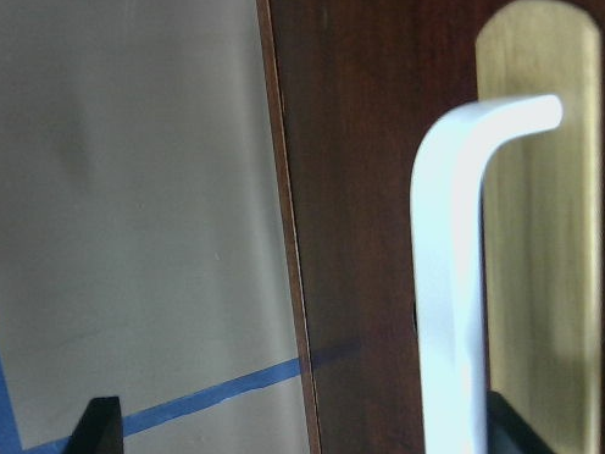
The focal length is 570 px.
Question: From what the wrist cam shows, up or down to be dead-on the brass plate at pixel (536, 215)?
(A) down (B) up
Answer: (B) up

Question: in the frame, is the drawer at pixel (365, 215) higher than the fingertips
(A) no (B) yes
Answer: (B) yes

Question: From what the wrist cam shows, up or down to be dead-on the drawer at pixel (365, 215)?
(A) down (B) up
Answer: (B) up

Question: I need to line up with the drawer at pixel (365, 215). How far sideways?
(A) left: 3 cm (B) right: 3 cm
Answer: (B) right: 3 cm

